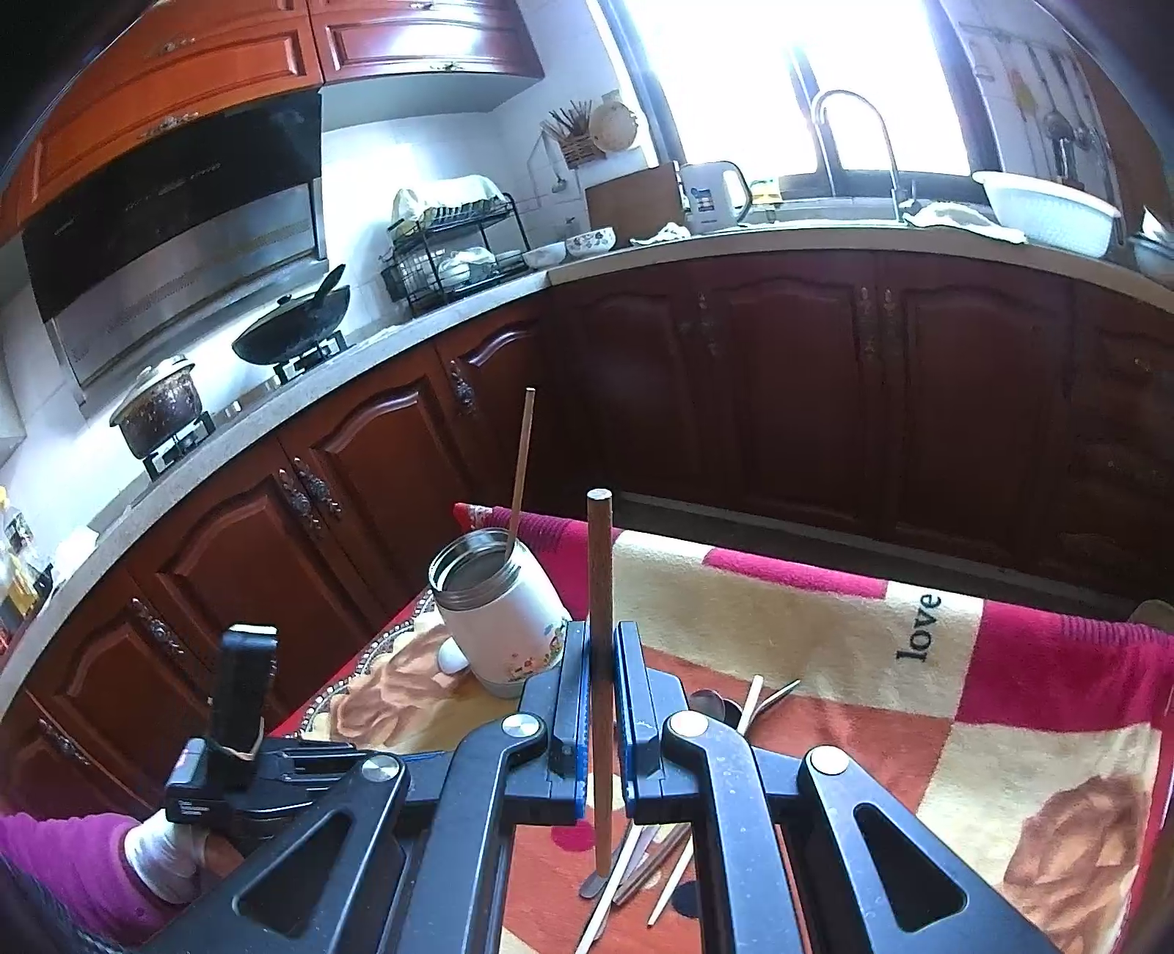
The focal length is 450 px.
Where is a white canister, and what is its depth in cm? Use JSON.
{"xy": [503, 614], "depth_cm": 34.0}
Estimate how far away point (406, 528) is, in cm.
94.5
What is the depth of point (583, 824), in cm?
27.3
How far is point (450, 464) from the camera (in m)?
1.006
